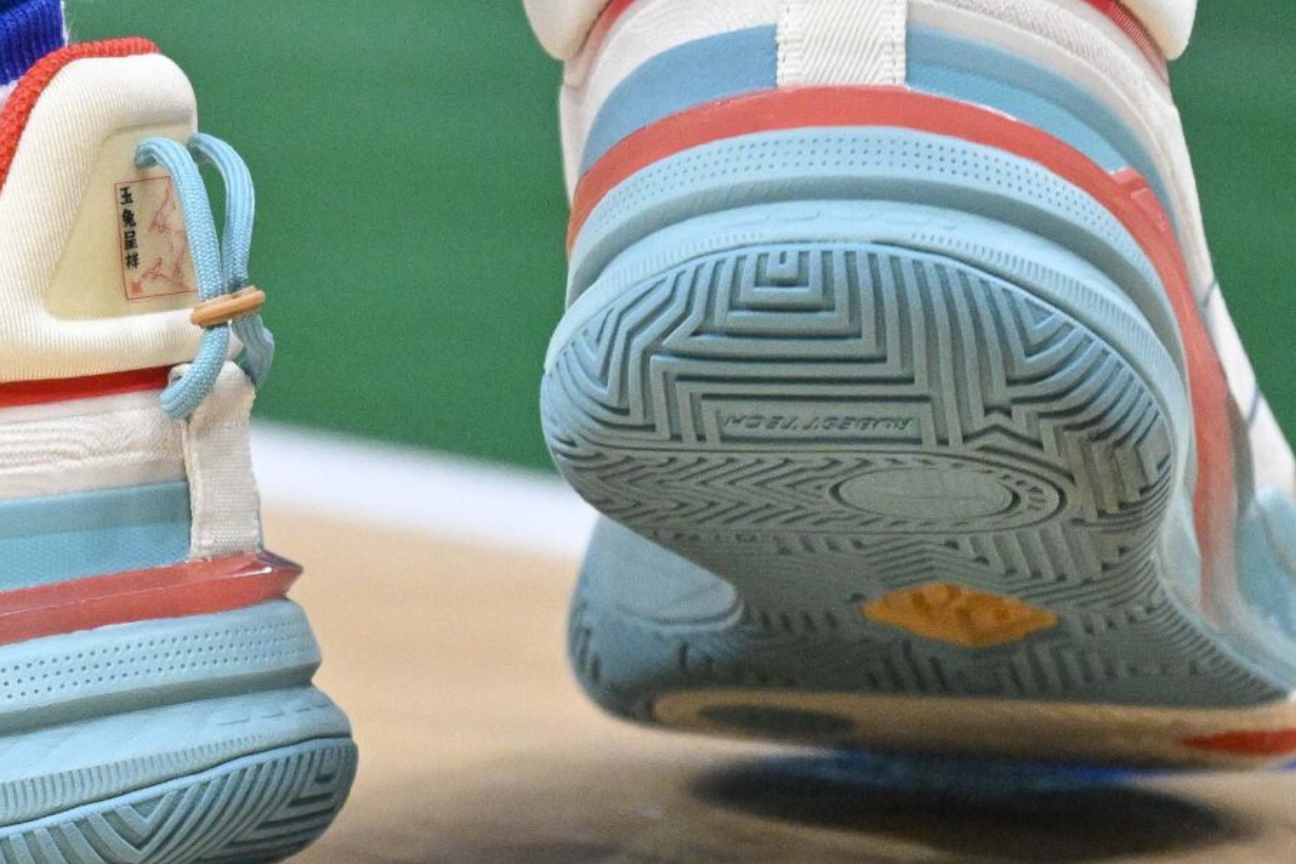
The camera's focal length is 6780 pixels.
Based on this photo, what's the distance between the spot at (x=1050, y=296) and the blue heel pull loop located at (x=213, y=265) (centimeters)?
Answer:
Roughly 14.6cm.
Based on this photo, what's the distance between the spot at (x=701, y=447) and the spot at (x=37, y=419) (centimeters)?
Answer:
Roughly 11.3cm.
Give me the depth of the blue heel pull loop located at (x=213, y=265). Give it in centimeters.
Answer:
116.0cm from the camera.
